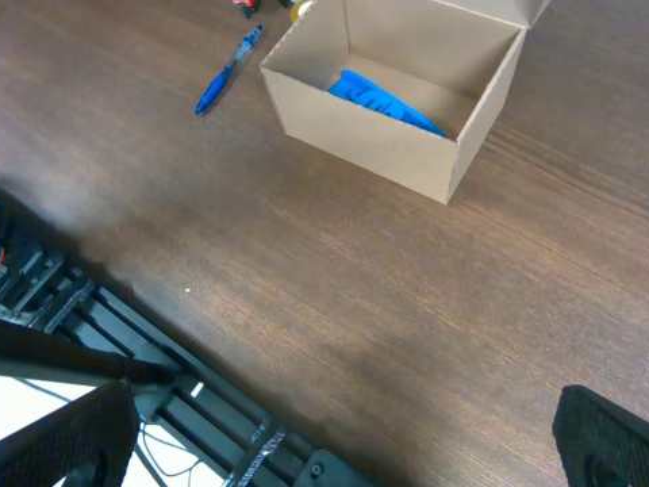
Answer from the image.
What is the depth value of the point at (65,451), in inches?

2.9 inches

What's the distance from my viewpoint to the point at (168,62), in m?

0.557 metres

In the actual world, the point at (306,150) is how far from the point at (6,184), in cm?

35.3 centimetres

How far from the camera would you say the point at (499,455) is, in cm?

33.3 centimetres

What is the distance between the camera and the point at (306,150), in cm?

47.2 centimetres

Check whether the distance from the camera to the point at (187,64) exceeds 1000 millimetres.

no

